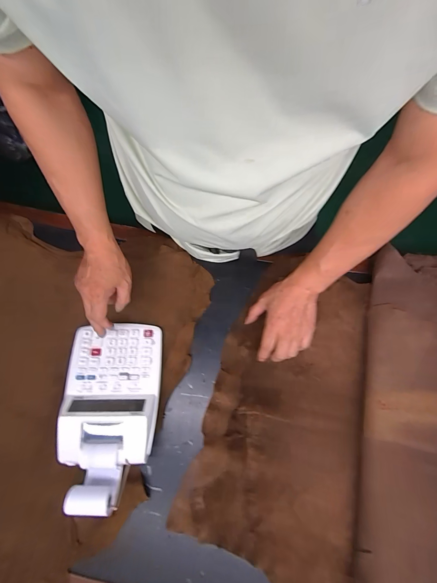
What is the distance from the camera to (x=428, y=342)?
18.13 inches

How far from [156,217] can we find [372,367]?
434 mm

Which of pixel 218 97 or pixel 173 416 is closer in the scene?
pixel 218 97

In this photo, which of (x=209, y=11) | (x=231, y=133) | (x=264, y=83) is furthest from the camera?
(x=231, y=133)

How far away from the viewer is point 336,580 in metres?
0.416

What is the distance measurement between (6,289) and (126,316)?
1.071 feet

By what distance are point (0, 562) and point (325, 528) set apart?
20.49 inches

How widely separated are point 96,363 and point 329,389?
411mm

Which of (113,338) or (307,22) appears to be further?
(113,338)

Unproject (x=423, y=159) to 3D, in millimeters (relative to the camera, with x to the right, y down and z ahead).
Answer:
(199, -128, 267)

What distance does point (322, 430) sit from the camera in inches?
18.09

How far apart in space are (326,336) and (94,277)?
1.367ft

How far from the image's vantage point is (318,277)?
409 millimetres

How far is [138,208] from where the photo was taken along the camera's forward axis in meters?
0.424

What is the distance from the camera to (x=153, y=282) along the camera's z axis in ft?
1.804

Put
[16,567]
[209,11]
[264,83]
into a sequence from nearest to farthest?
[209,11] → [264,83] → [16,567]

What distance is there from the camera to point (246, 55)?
0.584 ft

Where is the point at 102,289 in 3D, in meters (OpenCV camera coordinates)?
(-0.173, -0.003, 0.411)

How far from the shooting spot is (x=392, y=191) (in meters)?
0.297

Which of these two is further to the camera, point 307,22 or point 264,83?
point 264,83

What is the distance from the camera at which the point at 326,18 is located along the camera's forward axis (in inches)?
6.06

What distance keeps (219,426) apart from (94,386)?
23.0cm

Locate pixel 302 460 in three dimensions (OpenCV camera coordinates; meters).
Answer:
(0.139, 0.280, 0.455)
